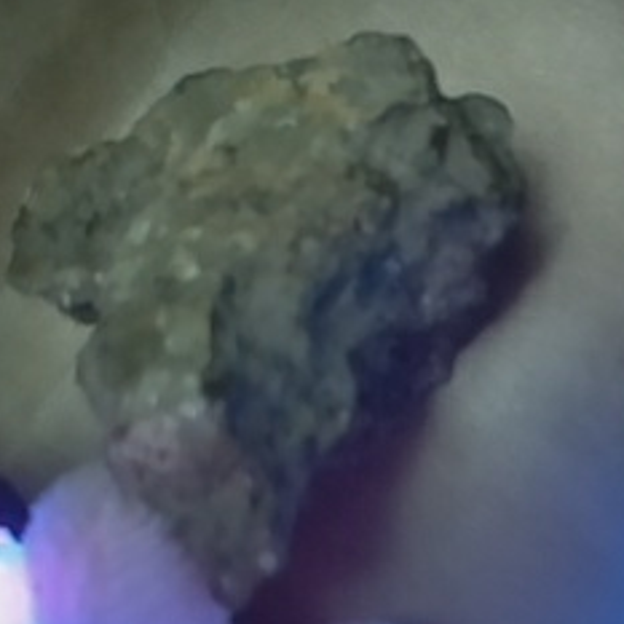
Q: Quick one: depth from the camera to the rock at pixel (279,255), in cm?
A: 5.5
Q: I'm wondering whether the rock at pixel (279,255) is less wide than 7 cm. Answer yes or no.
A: yes
